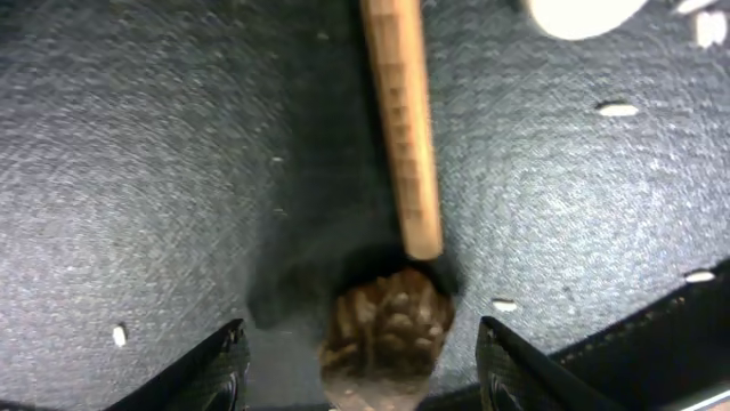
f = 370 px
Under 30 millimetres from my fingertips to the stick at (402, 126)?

no

